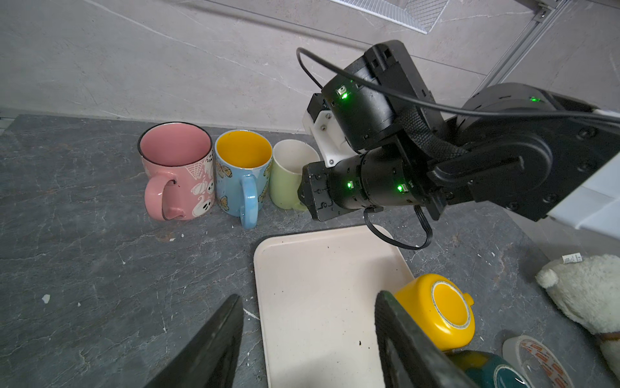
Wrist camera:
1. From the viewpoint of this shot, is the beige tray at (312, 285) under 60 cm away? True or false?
True
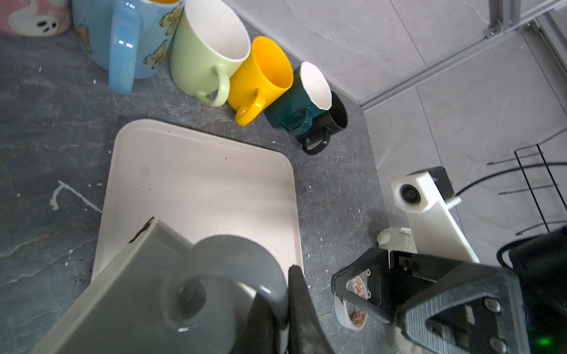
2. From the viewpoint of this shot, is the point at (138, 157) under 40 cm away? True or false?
True
